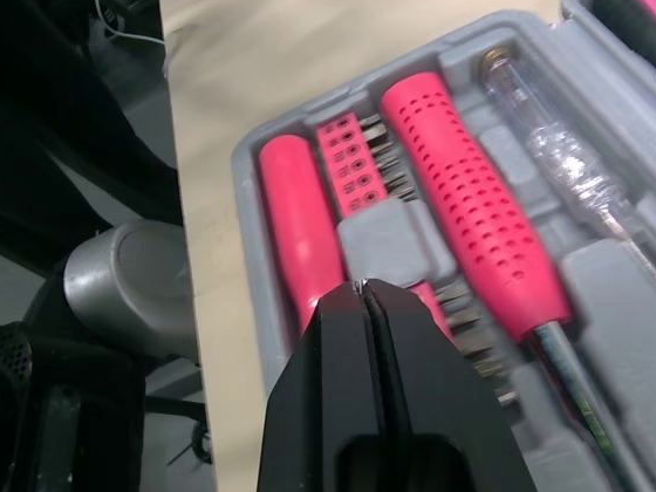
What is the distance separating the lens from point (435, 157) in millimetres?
149

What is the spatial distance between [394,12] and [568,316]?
174 millimetres

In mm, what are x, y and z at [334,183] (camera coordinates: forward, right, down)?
(164, 2, -22)

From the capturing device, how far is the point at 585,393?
0.106 m

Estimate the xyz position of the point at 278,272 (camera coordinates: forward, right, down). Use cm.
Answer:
(15.3, -1.7, 0.9)

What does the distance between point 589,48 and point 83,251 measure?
293 millimetres

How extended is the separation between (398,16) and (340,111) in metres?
0.078

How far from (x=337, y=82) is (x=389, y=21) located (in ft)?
0.139

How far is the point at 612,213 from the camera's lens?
12.6 centimetres

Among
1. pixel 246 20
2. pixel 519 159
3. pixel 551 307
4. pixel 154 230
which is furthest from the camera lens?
pixel 154 230

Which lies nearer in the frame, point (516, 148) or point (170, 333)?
point (516, 148)

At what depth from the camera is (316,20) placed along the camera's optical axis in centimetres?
24.8

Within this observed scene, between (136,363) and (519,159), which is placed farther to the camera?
(136,363)

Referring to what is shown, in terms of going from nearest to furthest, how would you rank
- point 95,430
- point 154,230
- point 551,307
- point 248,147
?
point 551,307
point 248,147
point 95,430
point 154,230

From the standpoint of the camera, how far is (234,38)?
272 mm

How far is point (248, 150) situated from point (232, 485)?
121 mm

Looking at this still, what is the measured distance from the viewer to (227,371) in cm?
15.8

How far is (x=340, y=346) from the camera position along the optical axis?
0.227 ft

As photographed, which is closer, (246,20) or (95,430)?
(95,430)

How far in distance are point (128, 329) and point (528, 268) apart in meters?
0.248

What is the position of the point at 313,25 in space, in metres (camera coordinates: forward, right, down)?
(0.247, -0.008, -0.119)

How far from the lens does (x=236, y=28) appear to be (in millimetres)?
277

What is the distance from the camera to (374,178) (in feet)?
0.515
